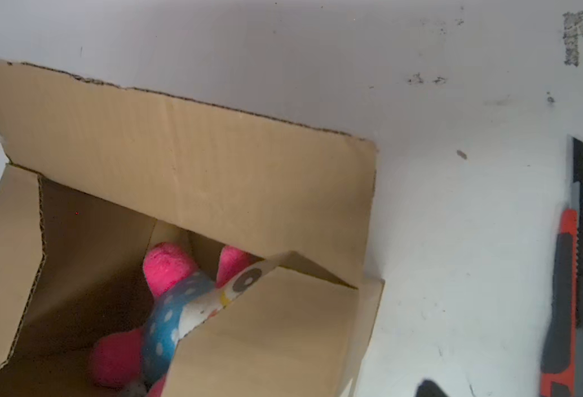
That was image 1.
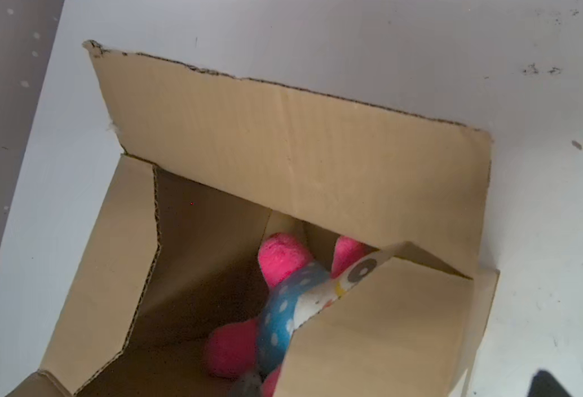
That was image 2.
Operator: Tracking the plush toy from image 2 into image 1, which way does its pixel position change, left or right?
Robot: Left
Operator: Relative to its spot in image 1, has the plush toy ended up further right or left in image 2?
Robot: Right
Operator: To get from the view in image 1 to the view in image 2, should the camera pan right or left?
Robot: Left
